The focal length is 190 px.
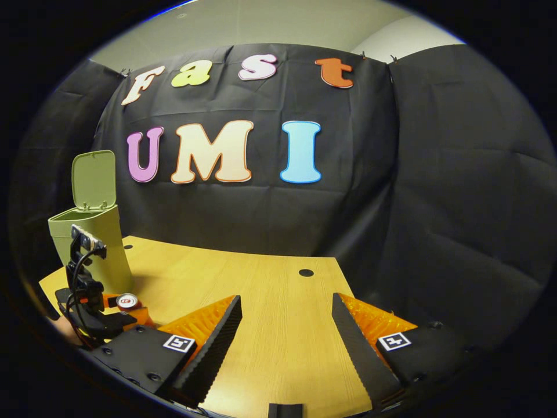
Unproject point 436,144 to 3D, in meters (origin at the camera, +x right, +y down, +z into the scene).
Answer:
(0.623, -0.300, 0.499)

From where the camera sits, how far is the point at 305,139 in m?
0.729

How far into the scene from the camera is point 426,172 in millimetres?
562

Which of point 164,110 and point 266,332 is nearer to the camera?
point 266,332

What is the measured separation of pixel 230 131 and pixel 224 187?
28.2cm

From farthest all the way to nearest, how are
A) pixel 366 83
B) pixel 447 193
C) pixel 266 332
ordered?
pixel 366 83, pixel 447 193, pixel 266 332

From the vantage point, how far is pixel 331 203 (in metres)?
0.755

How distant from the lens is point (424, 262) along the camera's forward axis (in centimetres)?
53.6

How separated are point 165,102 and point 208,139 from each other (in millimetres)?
417

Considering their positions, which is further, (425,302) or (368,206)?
(368,206)

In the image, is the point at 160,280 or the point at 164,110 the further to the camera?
the point at 164,110

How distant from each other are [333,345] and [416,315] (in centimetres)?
51.4

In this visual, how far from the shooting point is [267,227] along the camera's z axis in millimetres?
789

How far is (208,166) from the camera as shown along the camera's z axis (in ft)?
2.467

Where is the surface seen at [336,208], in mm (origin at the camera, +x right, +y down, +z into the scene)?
(247, -5, 759)

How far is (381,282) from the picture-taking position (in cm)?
76.5

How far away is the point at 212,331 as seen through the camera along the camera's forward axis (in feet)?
0.285

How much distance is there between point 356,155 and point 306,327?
73.5 cm

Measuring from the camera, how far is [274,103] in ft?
2.353

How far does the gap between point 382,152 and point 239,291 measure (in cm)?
86.1

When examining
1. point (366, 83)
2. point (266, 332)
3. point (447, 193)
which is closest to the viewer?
point (266, 332)

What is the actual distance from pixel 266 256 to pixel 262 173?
0.403 meters

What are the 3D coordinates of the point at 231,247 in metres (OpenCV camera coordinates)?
(-0.217, 0.198, 0.809)
